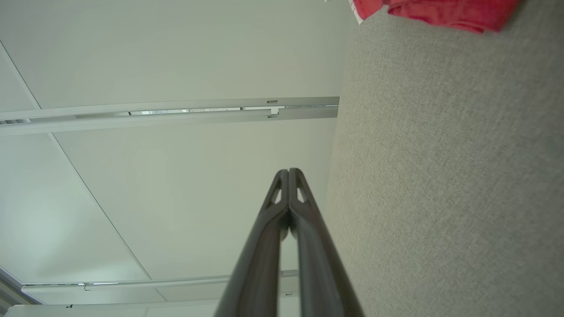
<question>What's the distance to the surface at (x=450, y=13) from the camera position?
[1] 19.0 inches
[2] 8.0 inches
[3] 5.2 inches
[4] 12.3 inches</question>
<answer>[3] 5.2 inches</answer>
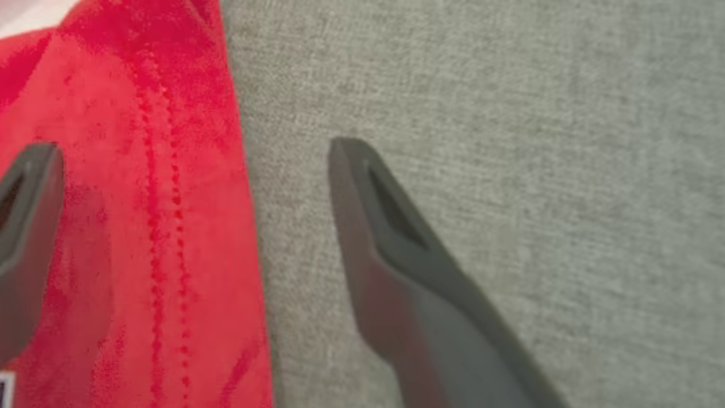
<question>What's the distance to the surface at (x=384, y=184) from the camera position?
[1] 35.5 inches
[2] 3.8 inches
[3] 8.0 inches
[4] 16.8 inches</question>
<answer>[2] 3.8 inches</answer>
